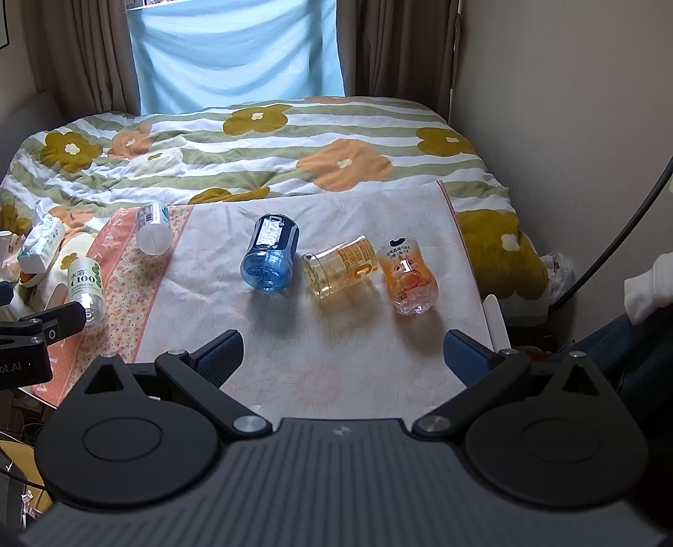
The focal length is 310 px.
Sweeping across the image from its left edge, which of the blue cup located at column 269, row 255 or the orange cup located at column 406, row 278 would the gripper draw level with first?
the blue cup
Would a robot that believes the blue cup located at column 269, row 255 is further left than the white cup located at column 154, row 229 in this view be mistaken?
yes
If the picture were rotated 270 degrees clockwise, would the orange cup located at column 406, row 278 appear below or above the white cup located at column 154, row 229?
above
